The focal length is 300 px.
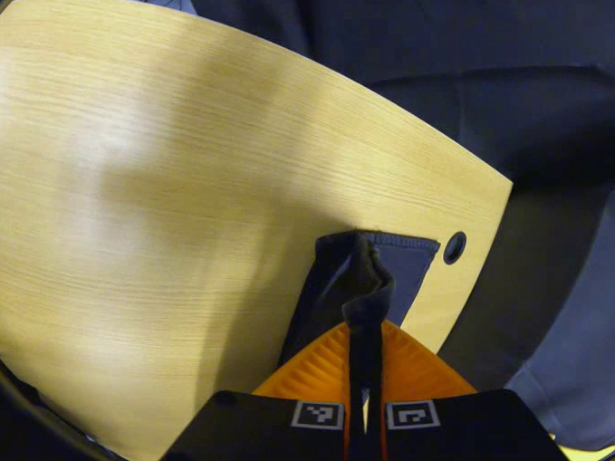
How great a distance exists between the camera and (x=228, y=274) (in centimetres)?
24.3

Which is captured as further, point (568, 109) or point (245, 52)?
point (568, 109)

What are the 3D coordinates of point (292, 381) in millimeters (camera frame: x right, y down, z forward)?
(-9, 64, 96)

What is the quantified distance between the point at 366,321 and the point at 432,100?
2.067ft

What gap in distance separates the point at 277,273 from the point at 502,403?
0.734 ft

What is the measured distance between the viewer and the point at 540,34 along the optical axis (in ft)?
0.906

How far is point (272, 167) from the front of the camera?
225mm

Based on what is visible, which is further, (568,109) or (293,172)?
(568,109)

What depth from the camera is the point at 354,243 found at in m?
0.275

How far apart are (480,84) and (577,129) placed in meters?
0.243

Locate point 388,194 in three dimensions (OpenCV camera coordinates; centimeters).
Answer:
(8.3, -4.2, 28.8)

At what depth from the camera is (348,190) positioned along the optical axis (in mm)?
265

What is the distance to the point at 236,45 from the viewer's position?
0.172 meters

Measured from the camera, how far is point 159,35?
142 mm

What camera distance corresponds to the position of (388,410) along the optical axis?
2.65 inches

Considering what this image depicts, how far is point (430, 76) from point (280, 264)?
1.822 ft

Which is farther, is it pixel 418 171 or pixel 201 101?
pixel 418 171

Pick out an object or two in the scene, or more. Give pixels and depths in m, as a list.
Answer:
- creased black cloth wall (518,10): 0.258 m
- pale wood-grain bench (156,173): 0.186 m
